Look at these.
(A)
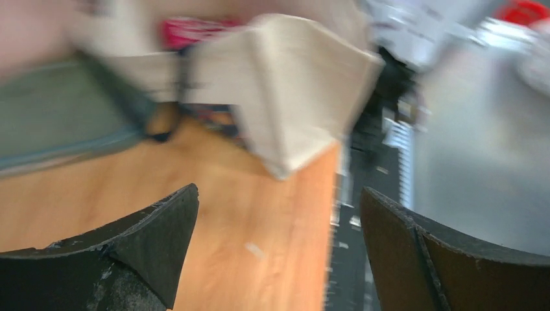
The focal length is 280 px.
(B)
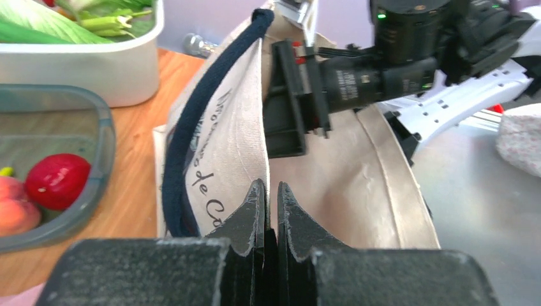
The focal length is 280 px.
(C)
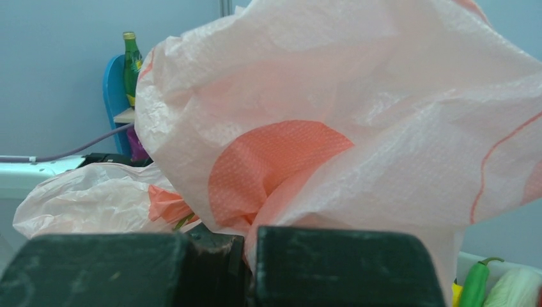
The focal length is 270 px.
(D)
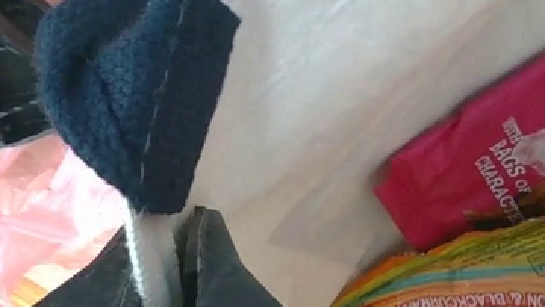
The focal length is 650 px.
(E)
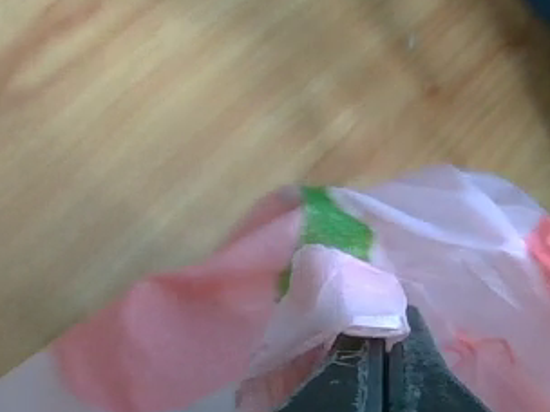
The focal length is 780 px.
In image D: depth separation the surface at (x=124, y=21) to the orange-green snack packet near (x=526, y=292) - 94 mm
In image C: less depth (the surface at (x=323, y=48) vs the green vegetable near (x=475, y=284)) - the surface at (x=323, y=48)
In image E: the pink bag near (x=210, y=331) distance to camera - 212 mm
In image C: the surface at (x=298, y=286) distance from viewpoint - 30 mm
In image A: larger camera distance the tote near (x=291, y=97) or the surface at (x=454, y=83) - the surface at (x=454, y=83)
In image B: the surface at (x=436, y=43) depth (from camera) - 227 mm
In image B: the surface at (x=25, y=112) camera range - 464 mm
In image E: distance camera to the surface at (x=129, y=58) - 284 mm
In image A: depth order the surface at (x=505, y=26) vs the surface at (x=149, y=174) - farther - the surface at (x=505, y=26)
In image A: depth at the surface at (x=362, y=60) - 325 mm
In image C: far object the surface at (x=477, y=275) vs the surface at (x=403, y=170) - the surface at (x=477, y=275)
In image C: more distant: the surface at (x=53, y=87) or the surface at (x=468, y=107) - the surface at (x=53, y=87)
